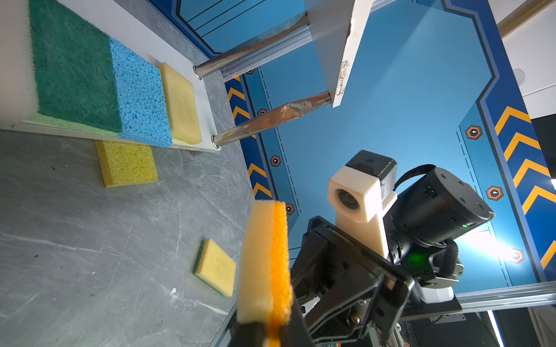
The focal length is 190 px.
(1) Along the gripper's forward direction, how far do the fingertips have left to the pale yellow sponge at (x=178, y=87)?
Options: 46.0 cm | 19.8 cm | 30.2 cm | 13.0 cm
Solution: 30.2 cm
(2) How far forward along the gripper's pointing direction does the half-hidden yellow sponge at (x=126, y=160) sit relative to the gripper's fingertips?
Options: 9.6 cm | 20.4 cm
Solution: 20.4 cm
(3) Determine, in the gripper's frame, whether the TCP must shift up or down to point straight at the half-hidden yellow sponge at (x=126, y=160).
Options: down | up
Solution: down
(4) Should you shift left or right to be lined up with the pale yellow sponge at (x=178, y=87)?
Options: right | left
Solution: left
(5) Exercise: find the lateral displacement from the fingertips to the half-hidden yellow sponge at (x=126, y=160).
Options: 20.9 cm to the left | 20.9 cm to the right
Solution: 20.9 cm to the left
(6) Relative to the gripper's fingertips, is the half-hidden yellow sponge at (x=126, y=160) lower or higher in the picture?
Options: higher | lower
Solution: higher
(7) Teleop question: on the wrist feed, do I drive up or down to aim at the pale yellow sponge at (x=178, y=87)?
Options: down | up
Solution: up
